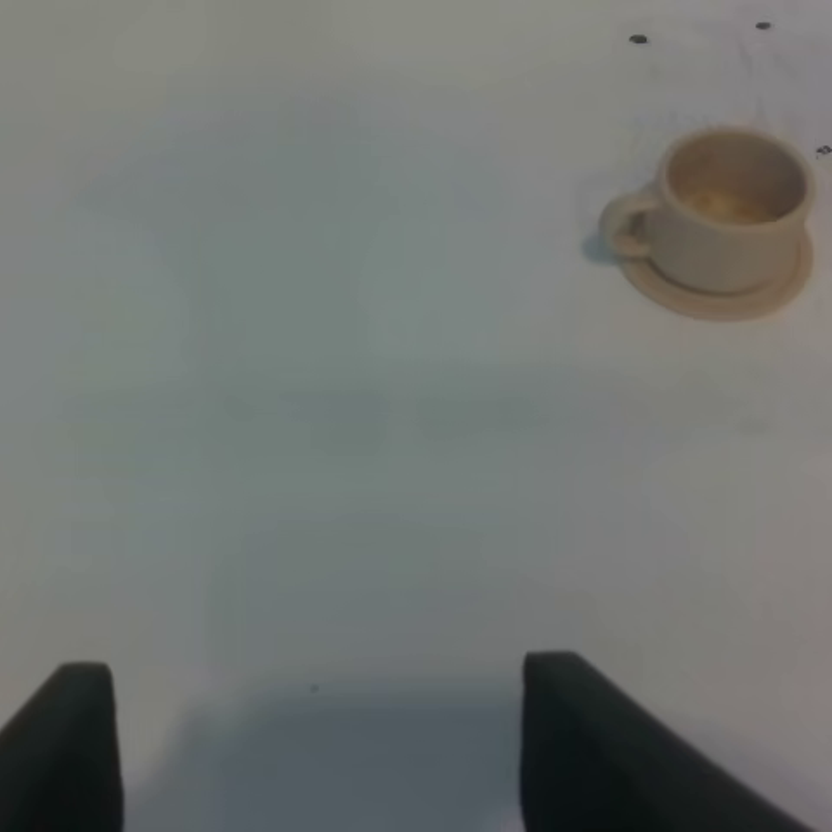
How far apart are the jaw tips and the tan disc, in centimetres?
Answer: I'd put it at 31cm.
